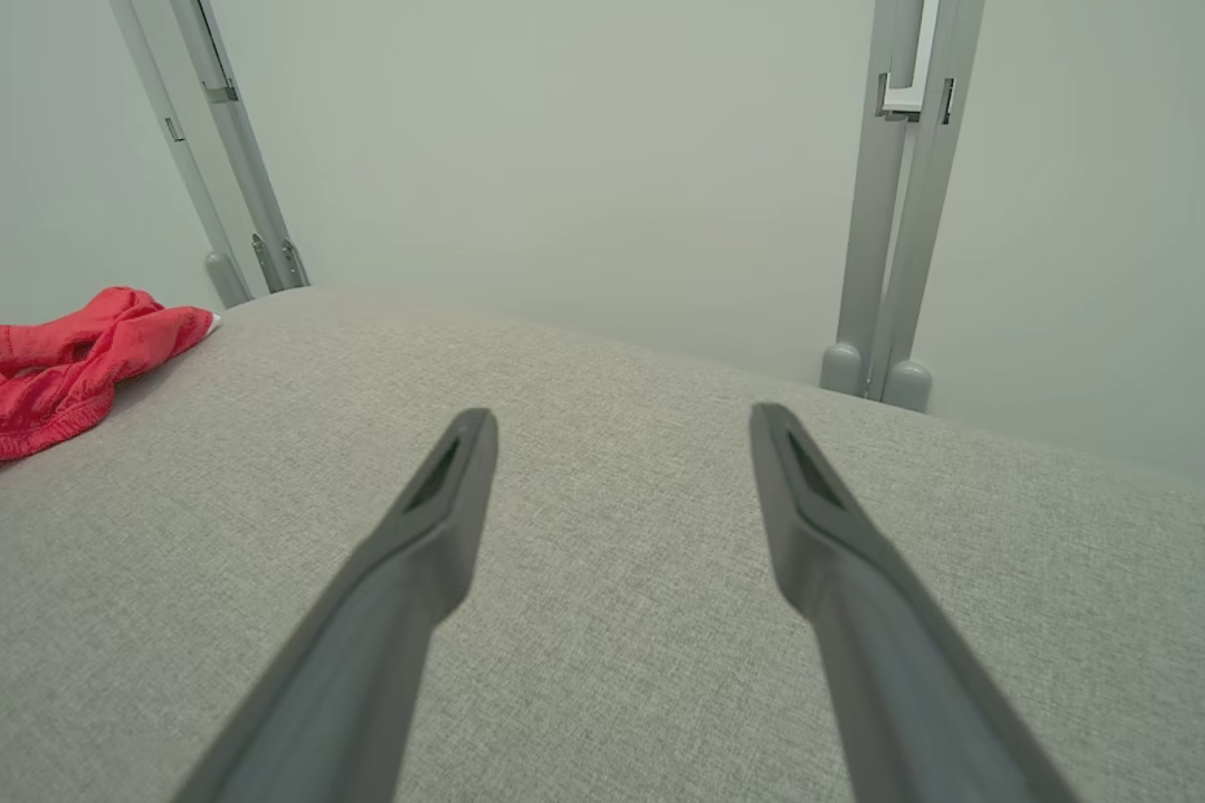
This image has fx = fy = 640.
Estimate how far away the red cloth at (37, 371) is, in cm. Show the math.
Actual size ≈ 8.1 cm
Endpoints: (24, 326), (59, 440)
Size in the image = sqrt((59 - 24)^2 + (440 - 326)^2) = 119 px
Distance from the camera = focal length * actual size / size in the image = 640 * 8.1 / 119 = 43.6 cm
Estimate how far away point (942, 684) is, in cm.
6.3
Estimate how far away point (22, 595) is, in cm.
29.9
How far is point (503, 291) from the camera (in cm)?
92.2
